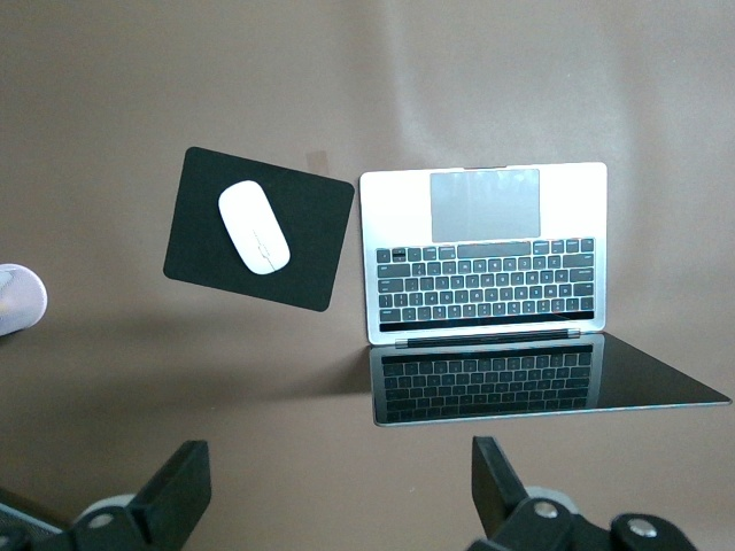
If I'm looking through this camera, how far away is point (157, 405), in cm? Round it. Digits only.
56
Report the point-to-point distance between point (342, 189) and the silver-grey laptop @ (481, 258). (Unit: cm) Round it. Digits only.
19
